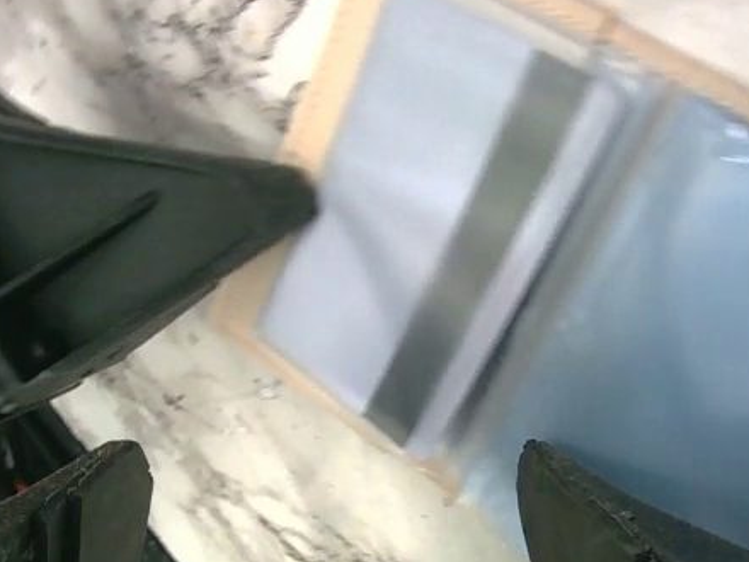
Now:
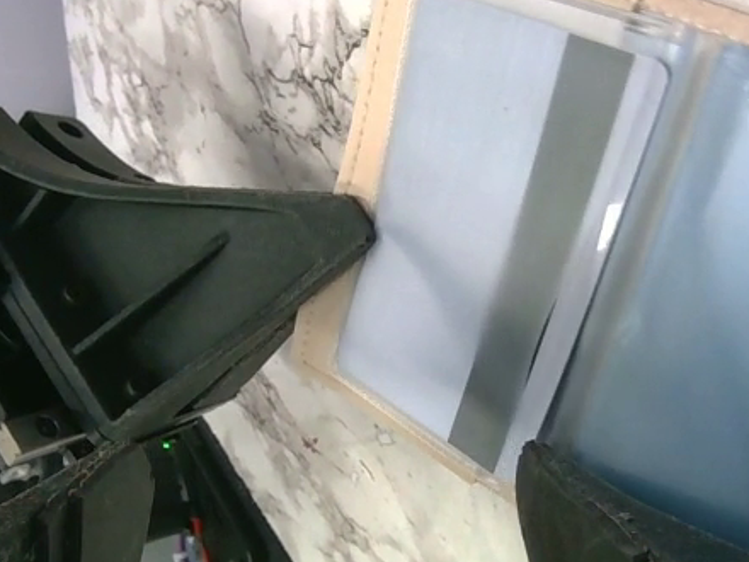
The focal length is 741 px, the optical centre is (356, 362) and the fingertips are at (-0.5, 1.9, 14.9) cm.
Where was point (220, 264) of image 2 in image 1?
[147, 224]
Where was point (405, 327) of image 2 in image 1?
[335, 299]
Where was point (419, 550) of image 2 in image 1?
[302, 499]
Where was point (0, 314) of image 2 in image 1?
out of view
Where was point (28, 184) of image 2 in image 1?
out of view
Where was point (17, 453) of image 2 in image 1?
out of view
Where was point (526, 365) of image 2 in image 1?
[456, 344]
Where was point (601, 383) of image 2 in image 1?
[536, 370]
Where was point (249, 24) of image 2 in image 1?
out of view
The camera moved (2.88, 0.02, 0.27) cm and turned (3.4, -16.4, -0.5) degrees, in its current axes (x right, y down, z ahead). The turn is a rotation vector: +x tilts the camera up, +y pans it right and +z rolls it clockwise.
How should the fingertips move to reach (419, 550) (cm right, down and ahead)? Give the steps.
Same point in image 1: (302, 499)
Lens distortion: small
Without the rotation = (302, 499) rotated by (-3.4, 16.4, 0.5) degrees = (516, 549)
Parallax in x = 516 − 419 = 97 px
Pixels from centre = 516 − 356 = 160 px
Depth = (focal length × move right − pixels from centre × move ahead) ÷ parallax = (741 × 2.88 − 160 × 0.27) ÷ 97 = (2134.08 − 43.2) ÷ 97 = 2090.88 ÷ 97 = 21.6 cm
Right of the camera = (x − centre x) × depth ÷ focal length = (419 − 356) × 21.6 ÷ 741 = 1.8 cm
Down from the camera = (y − centre y) × depth ÷ focal length = (550 − 362) × 21.6 ÷ 741 = 5.5 cm
From the fingertips = (right, down, depth) − fingertips = (1.8, 5.5, 21.6) − (-0.5, 1.9, 14.9) = (2.3, 3.6, 6.7) cm
Between the fingers? no
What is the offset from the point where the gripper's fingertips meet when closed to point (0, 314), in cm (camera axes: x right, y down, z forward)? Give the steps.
Same point in image 1: out of view, so can't triangulate
Depth ≈ 19.3 cm
Right of the camera = (x − centre x) × depth ÷ focal length = (0 − 356) × 19.3 ÷ 741 = -9.3 cm
Down from the camera = (y − centre y) × depth ÷ focal length = (314 − 362) × 19.3 ÷ 741 = -1.3 cm
From the fingertips = (right, down, depth) − fingertips = (-9.3, -1.3, 19.3) − (-0.5, 1.9, 14.9) = (-8.8, -3.2, 4.4) cm
Between the fingers? no
